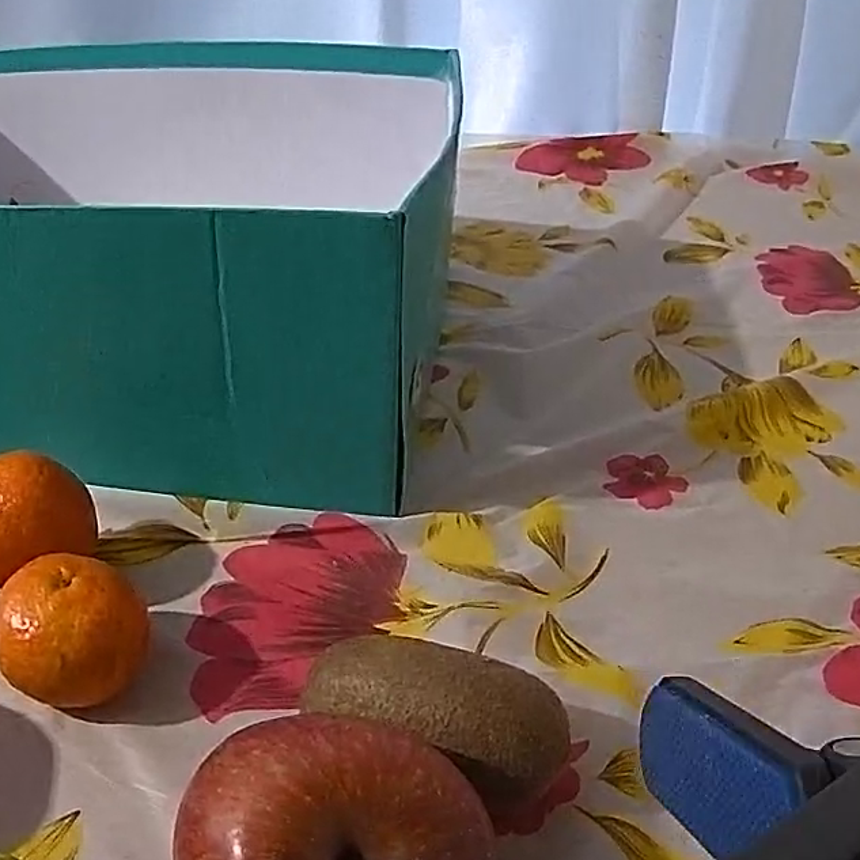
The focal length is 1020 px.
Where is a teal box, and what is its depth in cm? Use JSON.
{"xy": [167, 266], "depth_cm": 29.5}
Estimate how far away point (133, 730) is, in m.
0.270
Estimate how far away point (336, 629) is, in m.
0.300
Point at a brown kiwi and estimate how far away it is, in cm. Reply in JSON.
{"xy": [499, 720], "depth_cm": 22.3}
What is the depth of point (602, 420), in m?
0.382
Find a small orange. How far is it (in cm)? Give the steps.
Location: (69, 622)
Endpoints: (58, 707), (81, 556)
Span in the image = sqrt((81 - 58)^2 + (707 - 556)^2) = 153 px
Real span: about 4.2 cm
Distance from the camera = focal length * real span / span in the image = 1020 * 4.2 / 153 = 28.0 cm
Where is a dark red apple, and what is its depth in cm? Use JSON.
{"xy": [318, 837], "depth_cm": 18.3}
